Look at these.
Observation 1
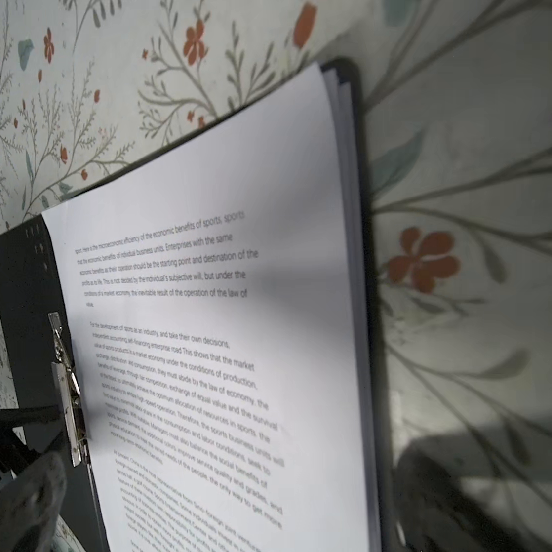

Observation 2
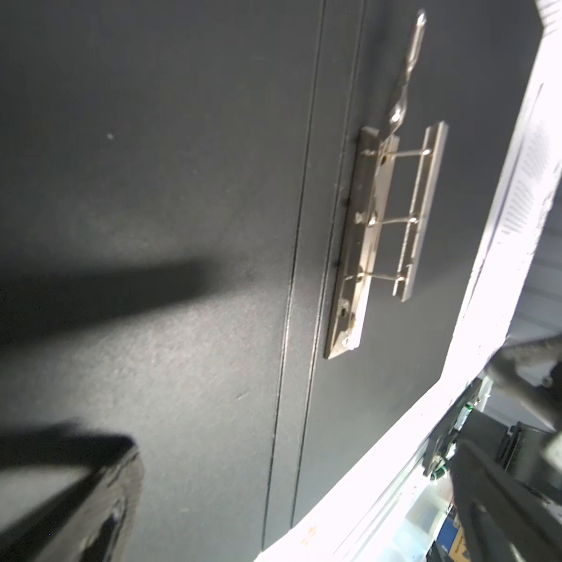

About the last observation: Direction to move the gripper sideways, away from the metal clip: left.
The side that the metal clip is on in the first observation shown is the left.
